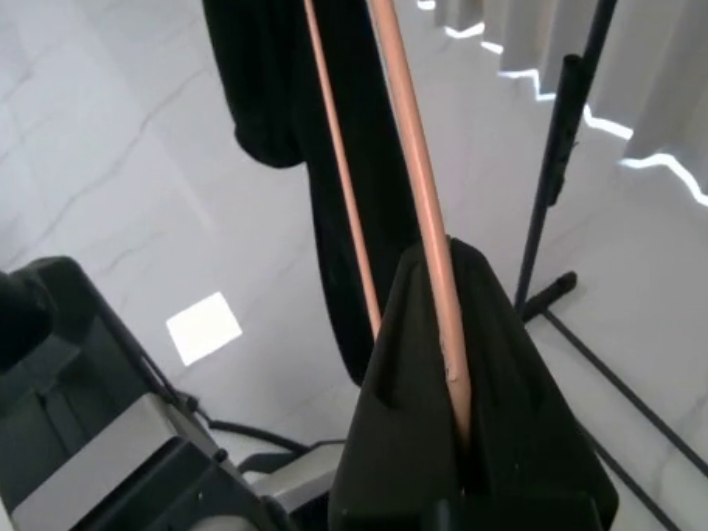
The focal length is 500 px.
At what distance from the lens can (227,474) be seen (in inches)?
16.87

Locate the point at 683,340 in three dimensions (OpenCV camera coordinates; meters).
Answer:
(0.776, 0.177, 1.112)

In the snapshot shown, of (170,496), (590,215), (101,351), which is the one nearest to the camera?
(170,496)

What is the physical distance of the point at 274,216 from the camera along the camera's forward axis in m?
1.496

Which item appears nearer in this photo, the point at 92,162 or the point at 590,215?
the point at 590,215

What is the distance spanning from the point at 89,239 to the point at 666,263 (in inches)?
62.82

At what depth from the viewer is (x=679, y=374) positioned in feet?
3.530

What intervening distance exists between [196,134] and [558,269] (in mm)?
1225

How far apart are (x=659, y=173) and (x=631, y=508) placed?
0.897 meters

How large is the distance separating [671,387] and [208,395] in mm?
1065

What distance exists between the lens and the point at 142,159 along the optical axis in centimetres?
167.9

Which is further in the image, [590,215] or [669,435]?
[590,215]

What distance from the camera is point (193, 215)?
1.530m

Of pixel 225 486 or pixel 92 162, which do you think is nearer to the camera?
pixel 225 486

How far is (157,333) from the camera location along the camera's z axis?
1329 millimetres

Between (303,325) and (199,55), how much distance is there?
48.27 inches

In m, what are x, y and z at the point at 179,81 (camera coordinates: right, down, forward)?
(-0.624, -0.663, 1.864)

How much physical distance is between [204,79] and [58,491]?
5.561ft

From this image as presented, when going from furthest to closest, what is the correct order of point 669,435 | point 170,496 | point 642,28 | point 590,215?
point 590,215, point 642,28, point 669,435, point 170,496

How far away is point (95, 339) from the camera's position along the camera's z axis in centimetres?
48.5

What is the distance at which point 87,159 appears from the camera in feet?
5.605

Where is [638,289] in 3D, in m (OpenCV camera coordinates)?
(0.712, 0.060, 1.197)

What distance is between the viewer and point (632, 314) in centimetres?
116.8
